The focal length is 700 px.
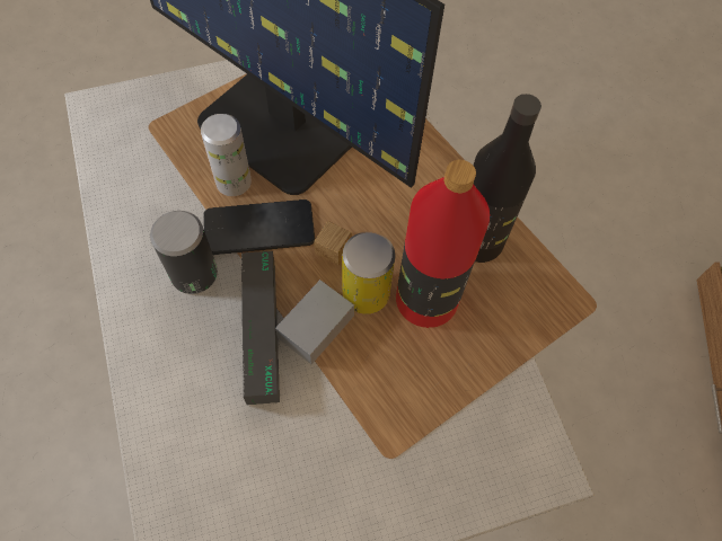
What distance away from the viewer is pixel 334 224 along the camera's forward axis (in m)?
0.985

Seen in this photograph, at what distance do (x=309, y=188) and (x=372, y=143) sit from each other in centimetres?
15.7

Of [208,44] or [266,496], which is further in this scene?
[208,44]

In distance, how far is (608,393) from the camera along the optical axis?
70.33 inches

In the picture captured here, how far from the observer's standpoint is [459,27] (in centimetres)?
233.9

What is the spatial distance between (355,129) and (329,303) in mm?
237

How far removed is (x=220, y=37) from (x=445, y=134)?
1.221 m

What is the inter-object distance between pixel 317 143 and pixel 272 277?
251 millimetres

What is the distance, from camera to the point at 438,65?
7.422 ft

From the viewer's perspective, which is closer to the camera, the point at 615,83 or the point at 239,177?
the point at 239,177

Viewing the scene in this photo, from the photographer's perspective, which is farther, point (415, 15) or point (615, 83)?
point (615, 83)

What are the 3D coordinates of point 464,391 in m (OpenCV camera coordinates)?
(0.136, 0.160, 0.921)

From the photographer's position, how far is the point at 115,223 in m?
1.023

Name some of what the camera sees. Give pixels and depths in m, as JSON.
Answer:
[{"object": "box", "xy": [260, 329], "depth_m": 0.914}, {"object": "block", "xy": [315, 321], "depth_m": 0.918}, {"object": "monitor", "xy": [320, 76], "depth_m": 0.904}, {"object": "phone", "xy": [260, 227], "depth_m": 1.015}]

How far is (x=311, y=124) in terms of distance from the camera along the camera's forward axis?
43.20 inches

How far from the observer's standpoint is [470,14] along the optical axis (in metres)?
2.368

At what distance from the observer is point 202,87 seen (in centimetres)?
114.0

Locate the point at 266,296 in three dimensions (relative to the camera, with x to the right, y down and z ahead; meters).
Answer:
(-0.126, 0.035, 0.935)
